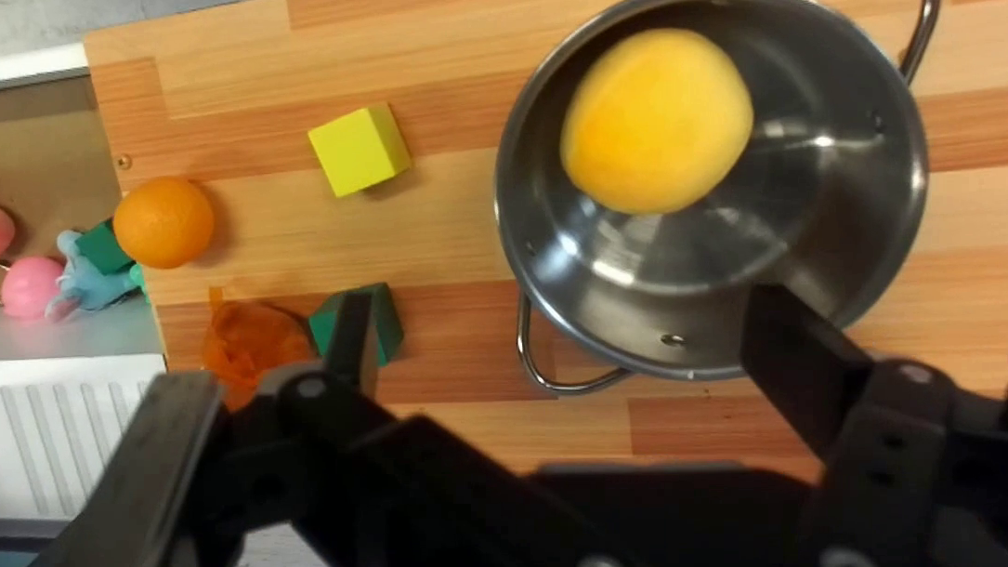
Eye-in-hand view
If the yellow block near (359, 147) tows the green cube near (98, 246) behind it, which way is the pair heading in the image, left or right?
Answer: Right.
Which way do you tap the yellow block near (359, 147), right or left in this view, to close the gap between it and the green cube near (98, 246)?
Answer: Left.
